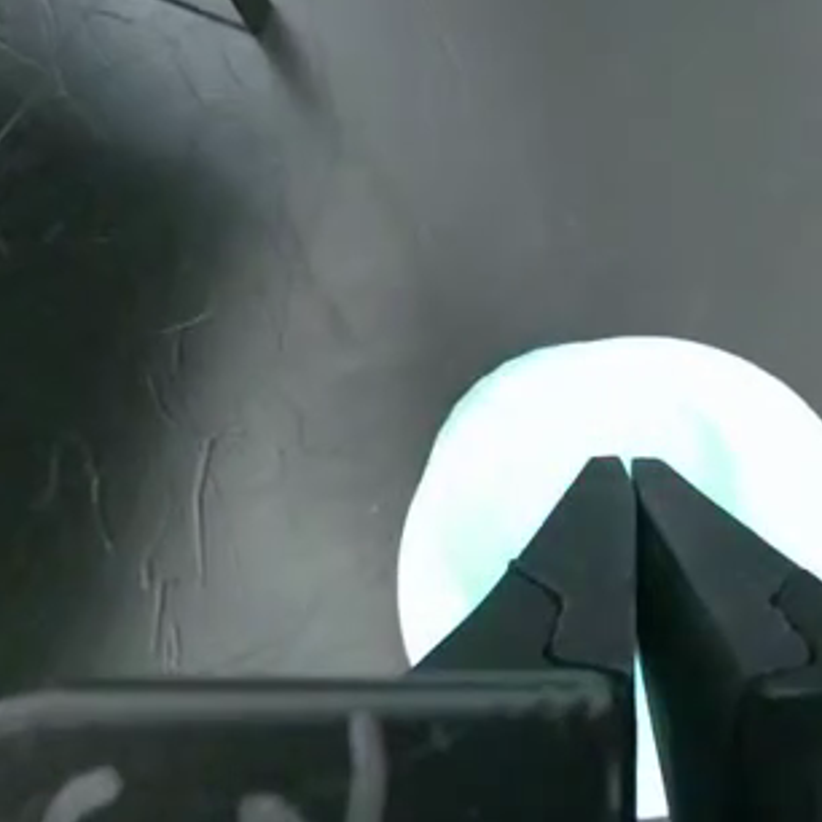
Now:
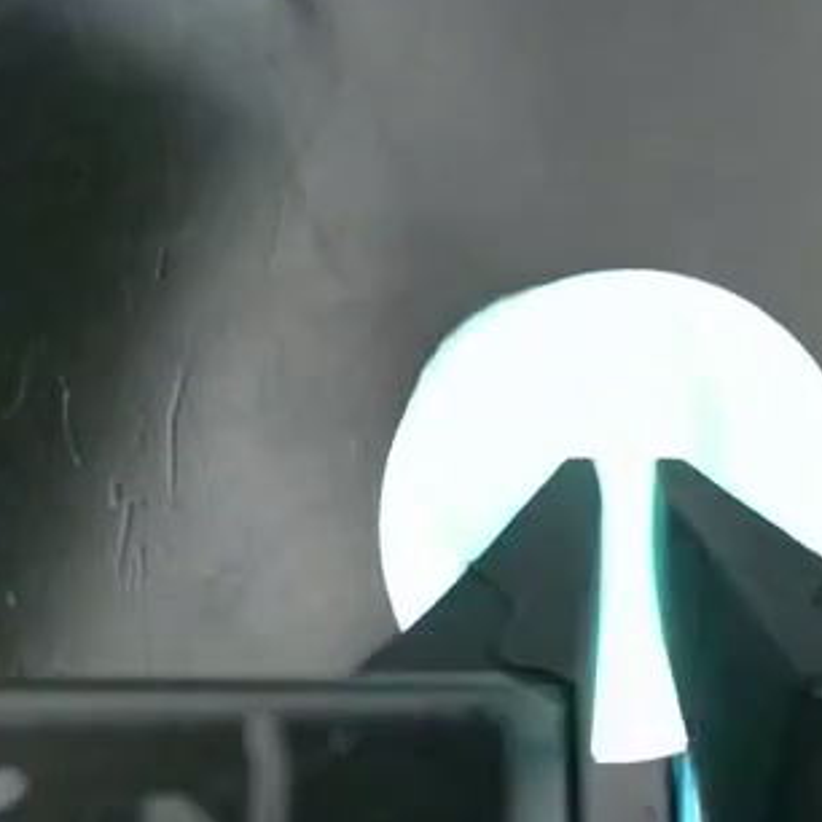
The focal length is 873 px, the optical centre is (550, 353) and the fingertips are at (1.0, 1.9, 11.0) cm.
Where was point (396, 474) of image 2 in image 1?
[410, 533]
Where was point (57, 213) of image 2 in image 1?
[77, 305]
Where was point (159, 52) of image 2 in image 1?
[164, 141]
